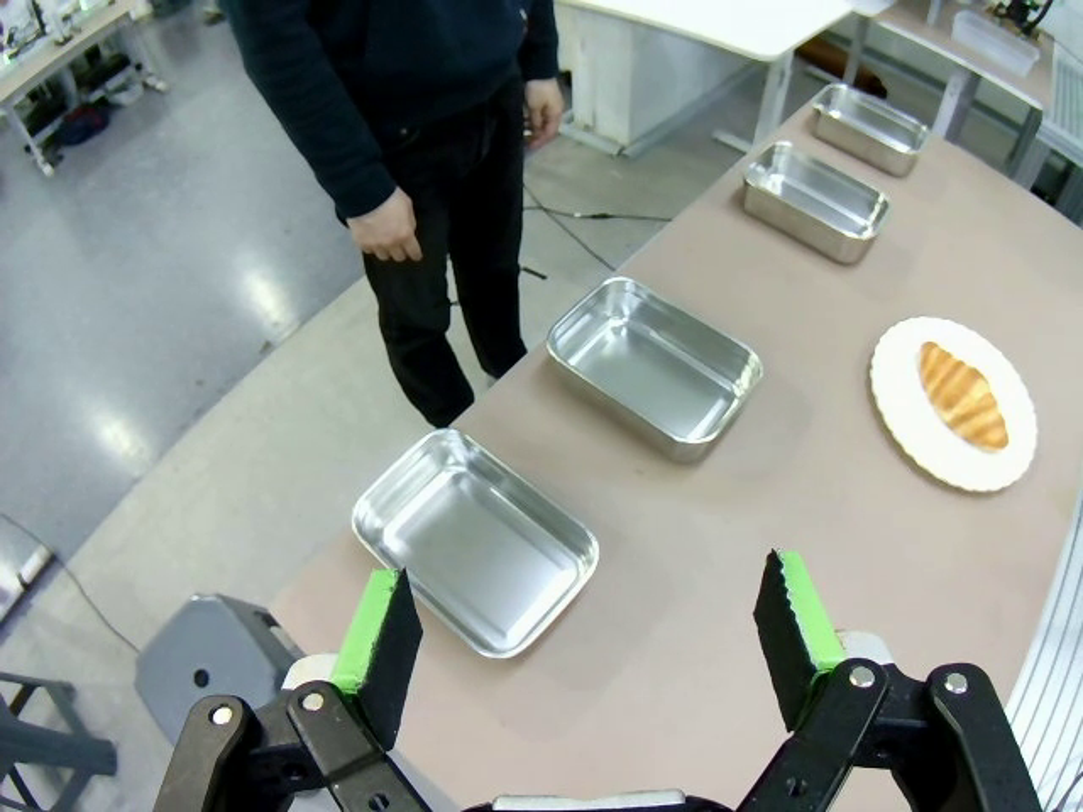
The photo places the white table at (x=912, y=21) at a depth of 127.4 cm.
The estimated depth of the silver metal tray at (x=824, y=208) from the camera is 73.4 cm.
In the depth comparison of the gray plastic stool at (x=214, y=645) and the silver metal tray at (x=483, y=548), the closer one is the silver metal tray.
